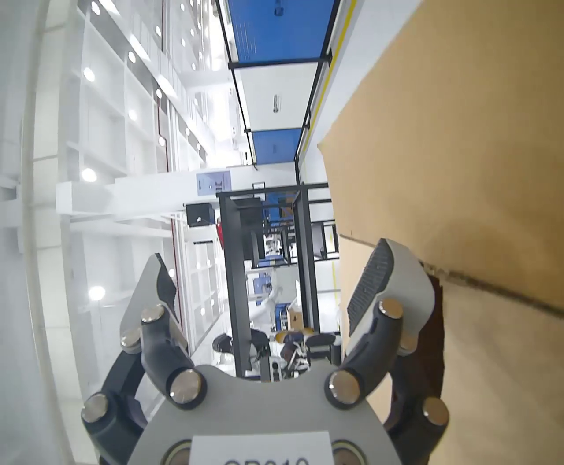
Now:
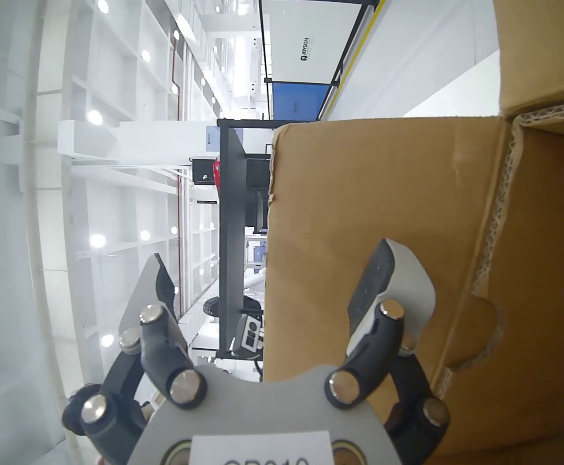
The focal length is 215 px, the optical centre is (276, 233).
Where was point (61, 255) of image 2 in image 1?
[62, 312]
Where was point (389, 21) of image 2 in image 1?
[342, 72]
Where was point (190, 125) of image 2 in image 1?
[181, 176]
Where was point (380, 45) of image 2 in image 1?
[338, 92]
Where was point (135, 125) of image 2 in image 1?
[128, 178]
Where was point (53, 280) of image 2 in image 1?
[55, 339]
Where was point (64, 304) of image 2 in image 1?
[67, 362]
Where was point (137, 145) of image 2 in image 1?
[131, 196]
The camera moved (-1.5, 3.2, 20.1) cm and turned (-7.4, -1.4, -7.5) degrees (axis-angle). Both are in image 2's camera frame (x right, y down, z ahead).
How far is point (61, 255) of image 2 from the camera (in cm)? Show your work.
In image 1: (62, 312)
Lens distortion: too large to triangulate
Estimated depth ≈ 334.1 cm
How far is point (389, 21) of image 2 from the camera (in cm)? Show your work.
In image 1: (342, 72)
Lens distortion: too large to triangulate
Estimated depth ≈ 165.1 cm
